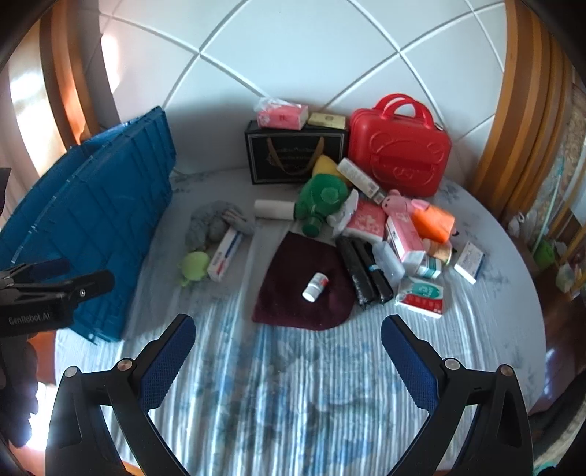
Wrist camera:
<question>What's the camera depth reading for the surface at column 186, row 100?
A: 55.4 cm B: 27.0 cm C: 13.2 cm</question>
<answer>A</answer>
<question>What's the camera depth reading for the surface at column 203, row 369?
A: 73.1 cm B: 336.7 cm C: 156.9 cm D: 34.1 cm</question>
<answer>D</answer>
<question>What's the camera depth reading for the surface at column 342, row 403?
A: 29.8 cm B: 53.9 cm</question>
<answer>A</answer>
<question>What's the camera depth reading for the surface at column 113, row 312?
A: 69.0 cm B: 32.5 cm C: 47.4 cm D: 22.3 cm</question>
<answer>B</answer>
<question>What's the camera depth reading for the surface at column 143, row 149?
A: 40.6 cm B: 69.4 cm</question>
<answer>A</answer>
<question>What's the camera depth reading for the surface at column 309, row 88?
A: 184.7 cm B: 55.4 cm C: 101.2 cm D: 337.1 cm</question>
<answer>B</answer>
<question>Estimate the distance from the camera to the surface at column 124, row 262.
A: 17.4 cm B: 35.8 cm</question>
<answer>B</answer>
